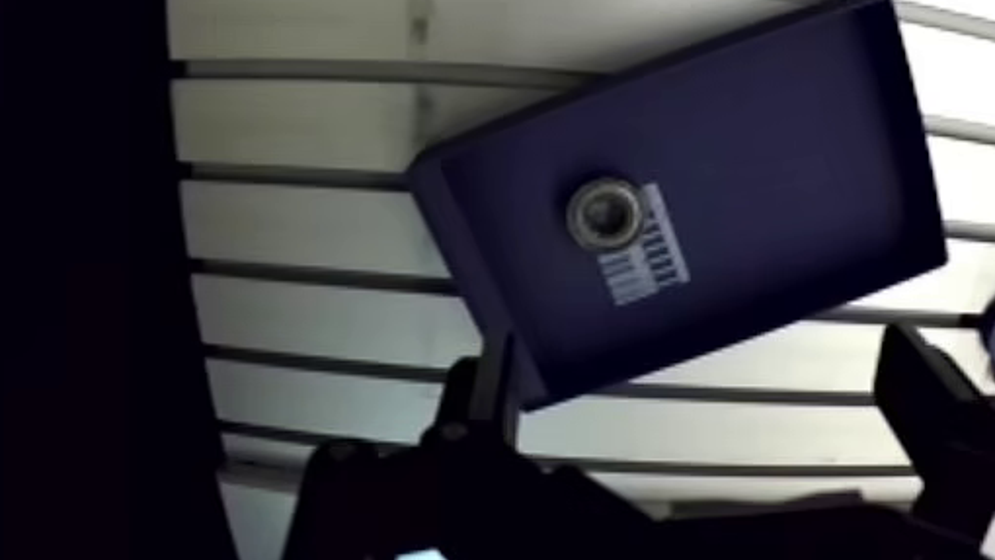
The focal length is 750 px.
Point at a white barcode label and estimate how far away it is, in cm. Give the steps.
Pixel: (644, 270)
Edge pixels: (597, 259), (672, 231)
Size in the image = sqrt((672 - 597)^2 + (259 - 231)^2) = 80 px
Actual size: about 3.6 cm
Depth = focal length * actual size / size in the image = 750 * 3.6 / 80 = 33.8 cm
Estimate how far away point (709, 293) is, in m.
0.341
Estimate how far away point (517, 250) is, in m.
0.334
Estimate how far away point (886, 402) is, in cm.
16.2
